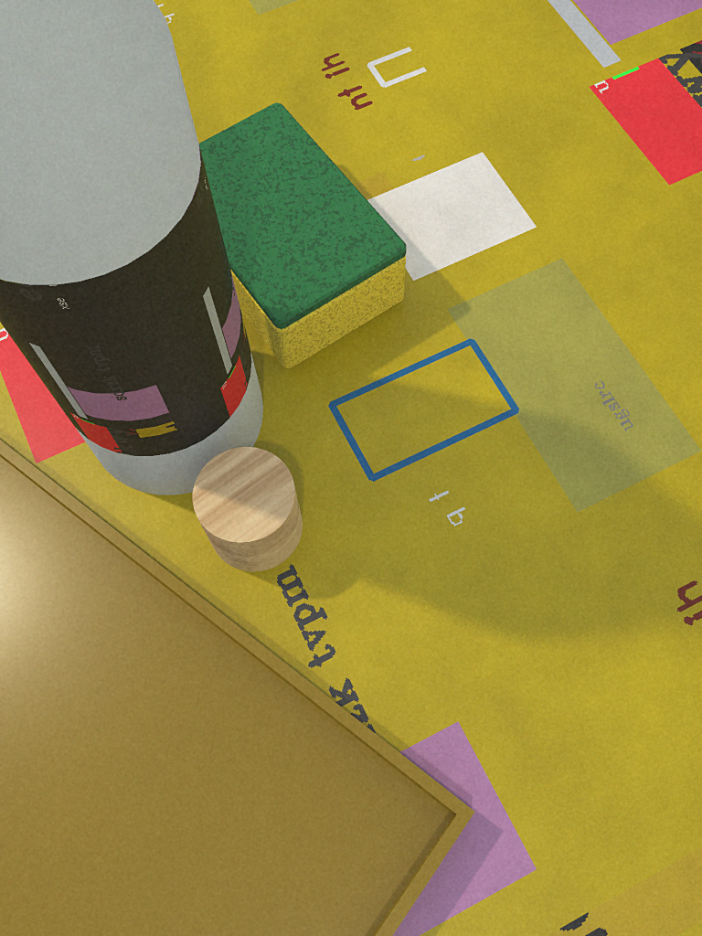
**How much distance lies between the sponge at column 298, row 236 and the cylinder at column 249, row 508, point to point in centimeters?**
Close to 12.1 centimeters.

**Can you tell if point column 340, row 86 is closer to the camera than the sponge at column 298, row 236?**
Nope

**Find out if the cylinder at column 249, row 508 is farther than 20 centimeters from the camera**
Yep

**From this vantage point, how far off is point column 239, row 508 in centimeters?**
Its depth is about 33.0 centimeters.

